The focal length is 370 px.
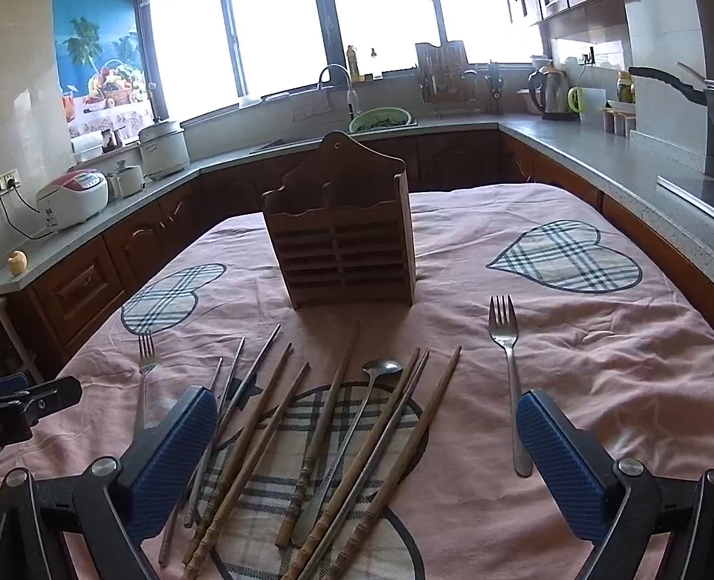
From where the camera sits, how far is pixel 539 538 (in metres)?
0.154

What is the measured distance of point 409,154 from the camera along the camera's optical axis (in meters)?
1.485

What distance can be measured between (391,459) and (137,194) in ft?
5.372

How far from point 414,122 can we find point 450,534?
170.2 centimetres

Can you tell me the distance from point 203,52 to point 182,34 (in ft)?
0.814

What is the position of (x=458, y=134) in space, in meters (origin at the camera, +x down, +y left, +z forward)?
(-0.659, -0.430, 1.404)

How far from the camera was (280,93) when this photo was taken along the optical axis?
6.673 feet

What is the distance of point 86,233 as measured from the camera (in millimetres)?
981

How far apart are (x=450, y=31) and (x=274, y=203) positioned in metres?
2.105

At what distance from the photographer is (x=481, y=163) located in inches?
57.12

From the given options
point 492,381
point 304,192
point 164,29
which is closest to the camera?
point 492,381

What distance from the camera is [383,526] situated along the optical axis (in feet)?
0.615

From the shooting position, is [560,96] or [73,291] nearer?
[73,291]

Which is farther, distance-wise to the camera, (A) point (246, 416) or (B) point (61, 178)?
(B) point (61, 178)

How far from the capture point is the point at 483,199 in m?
0.644

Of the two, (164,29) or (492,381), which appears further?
(164,29)

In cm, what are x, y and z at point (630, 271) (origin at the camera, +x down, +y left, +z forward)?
(-2.1, -32.4, 34.3)

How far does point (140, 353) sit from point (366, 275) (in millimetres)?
291

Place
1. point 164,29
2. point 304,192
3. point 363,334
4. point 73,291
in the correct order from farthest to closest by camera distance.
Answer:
point 164,29 → point 73,291 → point 304,192 → point 363,334

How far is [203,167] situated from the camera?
1629 mm

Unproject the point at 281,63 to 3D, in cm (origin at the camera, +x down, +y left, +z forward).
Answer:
(-145.4, 49.0, 198.2)

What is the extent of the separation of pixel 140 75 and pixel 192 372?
2.606 metres

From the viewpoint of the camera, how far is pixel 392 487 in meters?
0.209
